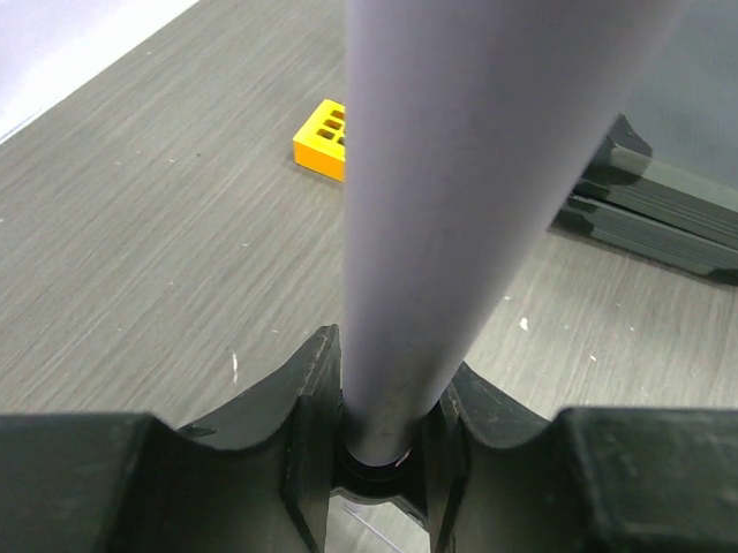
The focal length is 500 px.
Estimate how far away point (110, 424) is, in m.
0.034
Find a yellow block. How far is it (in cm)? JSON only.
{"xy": [318, 138], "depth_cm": 47.4}
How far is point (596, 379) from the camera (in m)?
0.408
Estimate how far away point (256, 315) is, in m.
0.412
